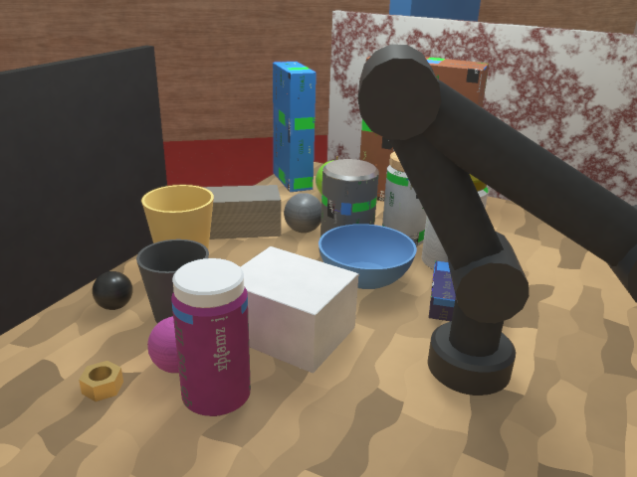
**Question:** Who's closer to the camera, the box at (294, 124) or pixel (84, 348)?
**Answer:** pixel (84, 348)

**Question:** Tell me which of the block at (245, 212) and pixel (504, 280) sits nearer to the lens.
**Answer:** pixel (504, 280)

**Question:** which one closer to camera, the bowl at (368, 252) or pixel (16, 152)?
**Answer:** bowl at (368, 252)

